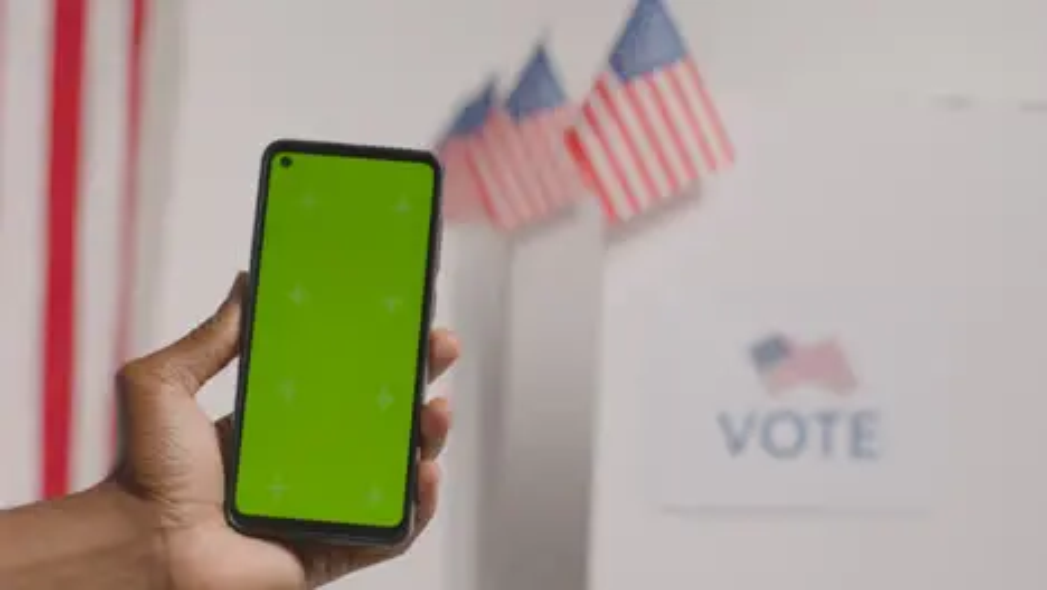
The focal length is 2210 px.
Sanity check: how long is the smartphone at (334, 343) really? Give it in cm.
15.7 centimeters.
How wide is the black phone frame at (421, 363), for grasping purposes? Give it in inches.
2.9 inches.
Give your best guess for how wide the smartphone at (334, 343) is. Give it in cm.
7.2 centimeters.
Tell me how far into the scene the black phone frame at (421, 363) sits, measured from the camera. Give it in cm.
88.6 centimeters.
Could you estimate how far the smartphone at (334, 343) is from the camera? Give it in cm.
88.8 centimeters.
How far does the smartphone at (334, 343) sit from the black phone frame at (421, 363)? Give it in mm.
36 millimeters.
